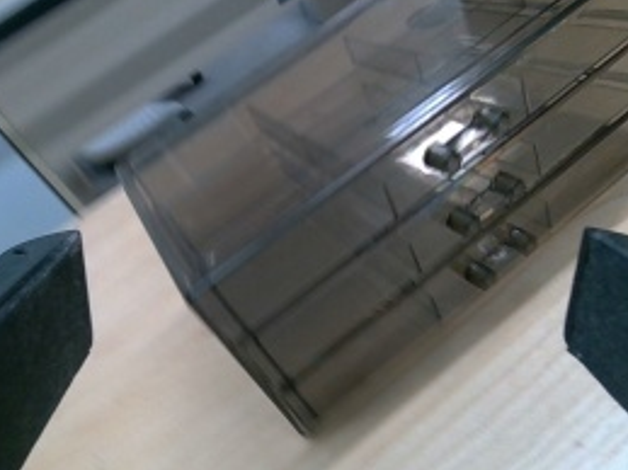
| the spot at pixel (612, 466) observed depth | 0.191 meters |
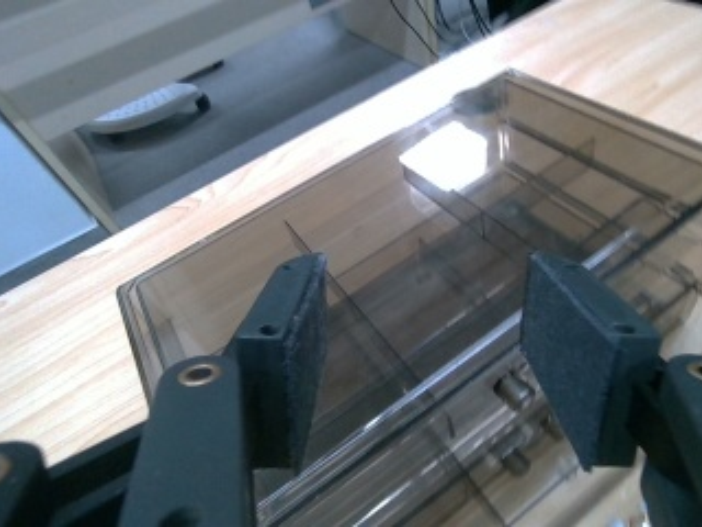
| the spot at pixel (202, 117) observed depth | 1.674 meters |
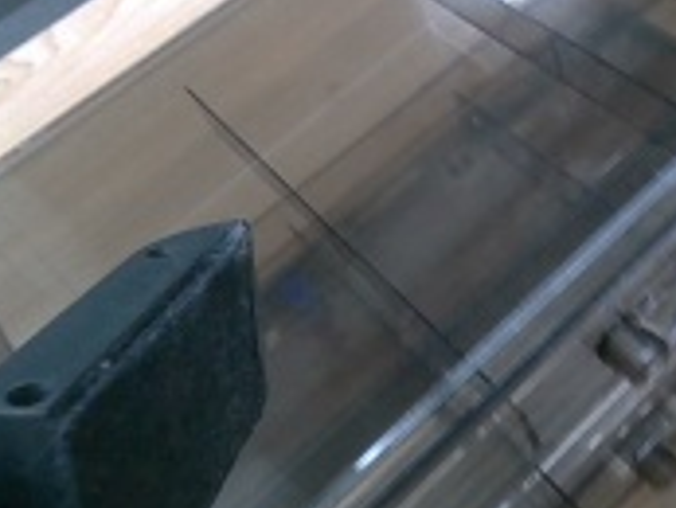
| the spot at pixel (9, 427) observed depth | 0.068 meters |
